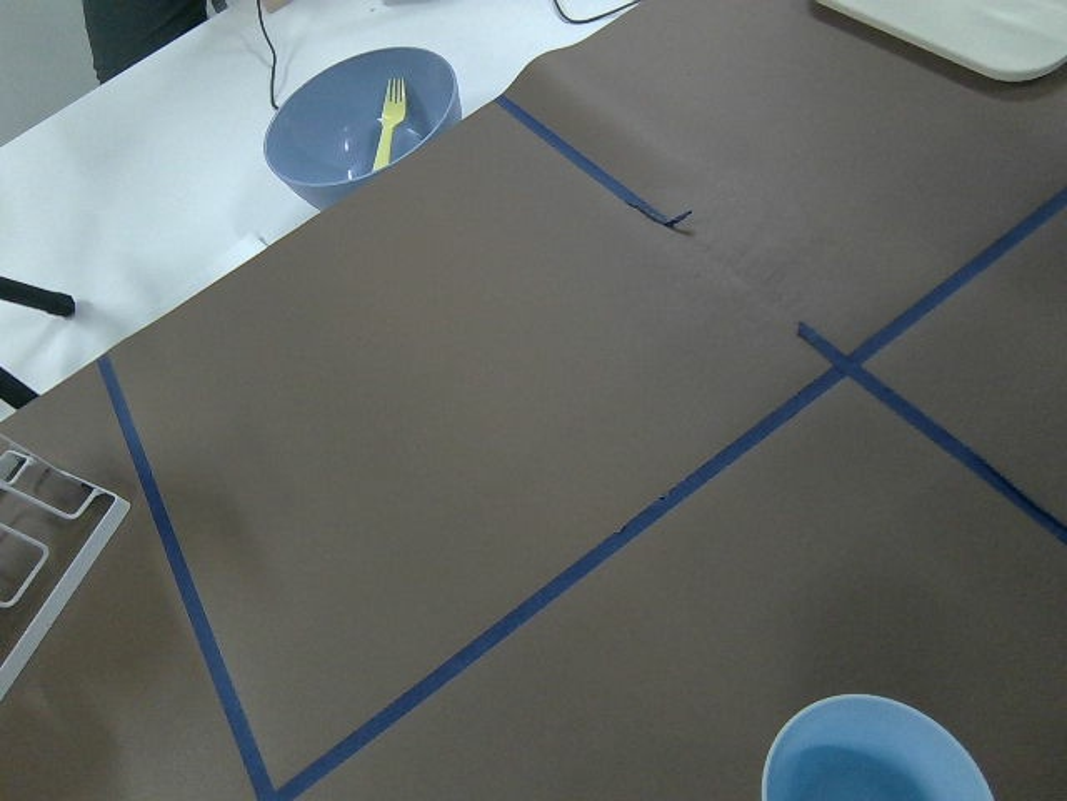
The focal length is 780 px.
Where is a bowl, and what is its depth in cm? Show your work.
Location: (320, 142)
Opposite edges: (275, 172), (445, 59)
Size in the image = √((445 − 275)² + (172 − 59)²) = 204 px
Physical size ≈ 18.1 cm
Distance from the camera = focal length × physical size / size in the image = 780 × 18.1 / 204 = 69.2 cm
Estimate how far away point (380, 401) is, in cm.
50.6
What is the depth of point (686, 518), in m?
0.415
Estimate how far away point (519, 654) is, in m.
0.404
